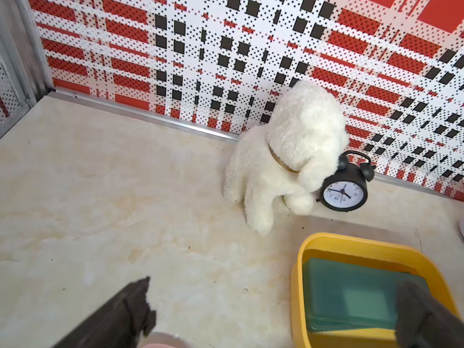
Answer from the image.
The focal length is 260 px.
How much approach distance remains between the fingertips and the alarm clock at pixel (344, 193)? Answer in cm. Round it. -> 33 centimeters in the pointing direction.
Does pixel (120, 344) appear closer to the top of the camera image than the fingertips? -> No.
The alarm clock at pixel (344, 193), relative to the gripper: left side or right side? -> I'd say right.
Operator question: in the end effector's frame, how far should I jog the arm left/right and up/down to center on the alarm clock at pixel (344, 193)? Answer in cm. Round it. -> It's 14 centimeters right and 20 centimeters down.
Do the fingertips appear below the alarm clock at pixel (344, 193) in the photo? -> Yes.
